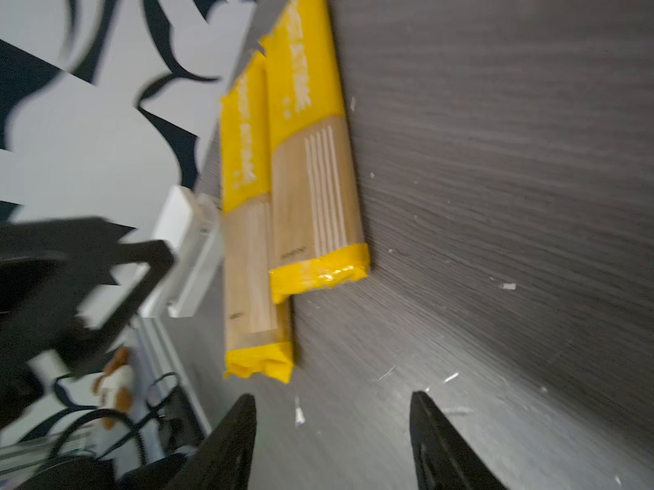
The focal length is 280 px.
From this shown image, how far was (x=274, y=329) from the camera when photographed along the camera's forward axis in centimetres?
22.8

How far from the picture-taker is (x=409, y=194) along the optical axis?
0.611 ft

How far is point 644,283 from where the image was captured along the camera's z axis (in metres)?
0.113

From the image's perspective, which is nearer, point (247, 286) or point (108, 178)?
point (247, 286)

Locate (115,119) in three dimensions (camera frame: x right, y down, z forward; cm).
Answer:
(-28.9, -16.1, 38.6)

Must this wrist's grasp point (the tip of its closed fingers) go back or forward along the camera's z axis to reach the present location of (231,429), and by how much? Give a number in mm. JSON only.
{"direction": "back", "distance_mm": 19}

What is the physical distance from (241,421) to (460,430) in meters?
0.127

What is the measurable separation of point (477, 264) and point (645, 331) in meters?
0.068

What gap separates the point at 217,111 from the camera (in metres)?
0.464

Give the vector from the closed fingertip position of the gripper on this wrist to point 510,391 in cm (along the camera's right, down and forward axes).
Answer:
(9.1, 1.8, 4.2)

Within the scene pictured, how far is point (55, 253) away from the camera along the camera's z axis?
0.088 metres

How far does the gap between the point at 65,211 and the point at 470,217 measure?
498 mm

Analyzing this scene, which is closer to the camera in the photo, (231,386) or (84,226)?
(84,226)

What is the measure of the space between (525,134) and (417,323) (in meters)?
0.117

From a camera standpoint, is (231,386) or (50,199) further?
(50,199)

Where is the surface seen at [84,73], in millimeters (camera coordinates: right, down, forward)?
(-300, -199, 351)

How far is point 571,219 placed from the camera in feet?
0.431

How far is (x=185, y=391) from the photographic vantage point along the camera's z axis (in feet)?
1.124

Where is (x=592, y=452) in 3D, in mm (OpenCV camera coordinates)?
(115, 84, 115)

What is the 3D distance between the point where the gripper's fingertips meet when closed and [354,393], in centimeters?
11.1

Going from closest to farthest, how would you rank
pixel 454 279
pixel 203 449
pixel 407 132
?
pixel 203 449
pixel 454 279
pixel 407 132

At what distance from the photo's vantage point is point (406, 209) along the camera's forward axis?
186 millimetres

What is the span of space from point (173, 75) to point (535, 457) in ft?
1.767

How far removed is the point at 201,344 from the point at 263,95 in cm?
27.7

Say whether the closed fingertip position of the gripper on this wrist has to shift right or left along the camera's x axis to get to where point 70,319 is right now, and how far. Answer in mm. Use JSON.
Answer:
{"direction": "left", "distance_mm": 82}

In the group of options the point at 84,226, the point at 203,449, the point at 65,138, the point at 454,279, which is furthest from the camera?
the point at 65,138

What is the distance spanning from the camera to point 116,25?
0.354m
